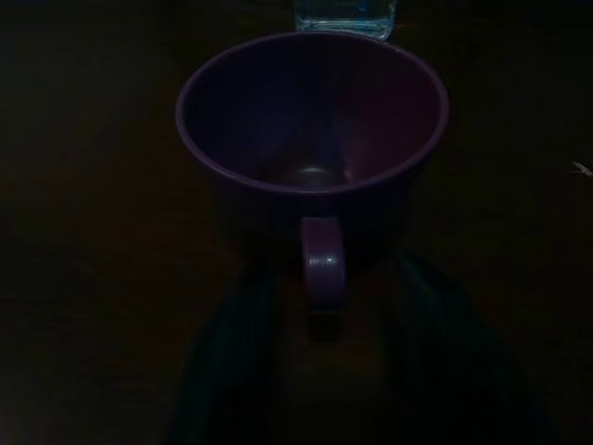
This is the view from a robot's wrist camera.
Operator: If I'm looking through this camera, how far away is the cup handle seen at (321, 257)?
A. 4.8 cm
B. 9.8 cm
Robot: B.
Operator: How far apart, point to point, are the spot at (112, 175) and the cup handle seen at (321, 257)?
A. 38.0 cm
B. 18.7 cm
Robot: B.
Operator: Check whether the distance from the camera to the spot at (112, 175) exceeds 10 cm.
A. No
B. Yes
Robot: B.
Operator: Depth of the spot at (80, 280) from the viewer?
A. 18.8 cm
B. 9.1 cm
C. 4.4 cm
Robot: A.
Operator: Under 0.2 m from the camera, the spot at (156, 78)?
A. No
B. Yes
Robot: A.
